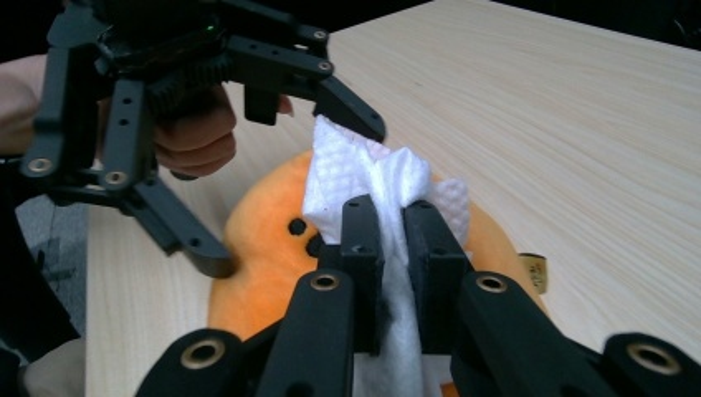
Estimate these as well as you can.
Relative to the surface at [118, 376], how far back does the surface at [574, 161] sit? No need to be exact.
8 cm

What depth does the camera see the white wipe at [377, 177] at? No need to be exact.
11 cm

I'd like the distance from the camera to the surface at [569, 379]. No need to be exact.
5 cm

